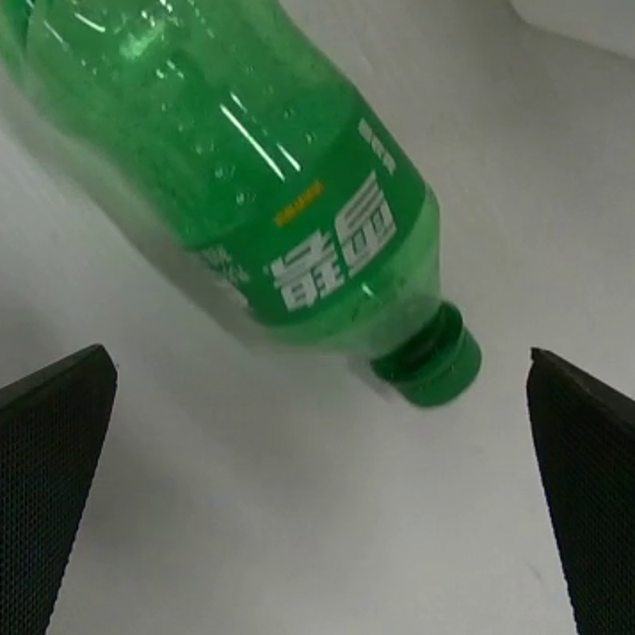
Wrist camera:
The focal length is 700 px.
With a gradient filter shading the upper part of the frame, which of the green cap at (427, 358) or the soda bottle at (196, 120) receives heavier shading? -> The soda bottle.
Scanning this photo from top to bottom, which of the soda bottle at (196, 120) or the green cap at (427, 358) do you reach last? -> The green cap.
